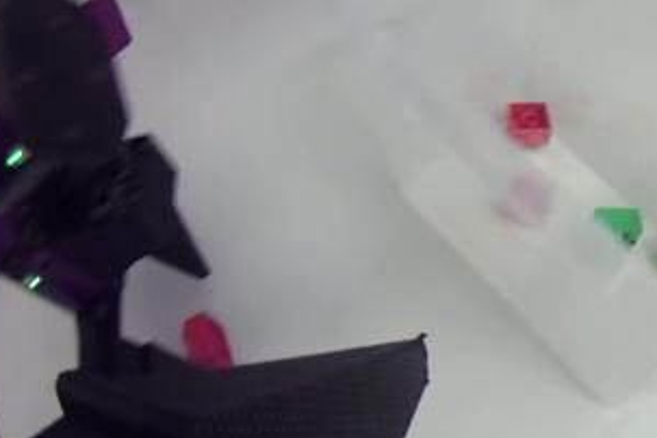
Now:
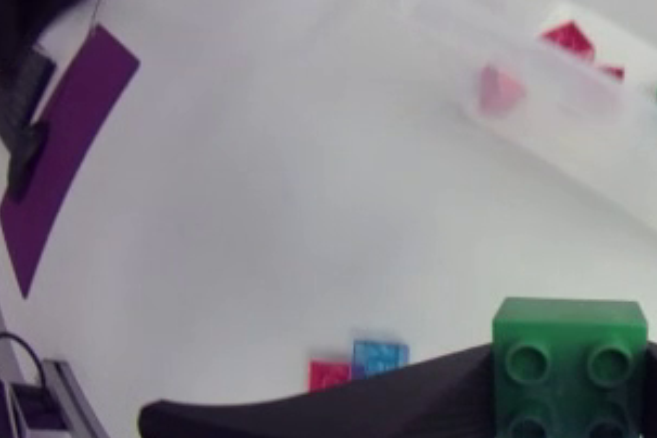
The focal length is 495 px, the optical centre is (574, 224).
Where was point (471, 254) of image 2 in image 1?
[370, 321]
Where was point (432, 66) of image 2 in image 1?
[386, 137]
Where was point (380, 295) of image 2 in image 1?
[274, 333]
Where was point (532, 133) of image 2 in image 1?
[457, 219]
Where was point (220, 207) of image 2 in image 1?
hidden
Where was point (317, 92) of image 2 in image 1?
[276, 127]
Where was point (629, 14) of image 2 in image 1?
[580, 136]
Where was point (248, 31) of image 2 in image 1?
[235, 49]
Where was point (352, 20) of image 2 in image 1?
[329, 72]
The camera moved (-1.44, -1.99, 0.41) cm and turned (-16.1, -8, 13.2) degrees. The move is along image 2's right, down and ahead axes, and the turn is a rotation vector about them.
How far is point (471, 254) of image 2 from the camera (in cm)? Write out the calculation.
In image 1: (370, 321)
Lens distortion: too large to triangulate
Estimated depth ≈ 31.9 cm
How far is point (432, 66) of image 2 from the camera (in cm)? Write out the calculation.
In image 1: (386, 137)
Lens distortion: too large to triangulate
Estimated depth ≈ 36.5 cm
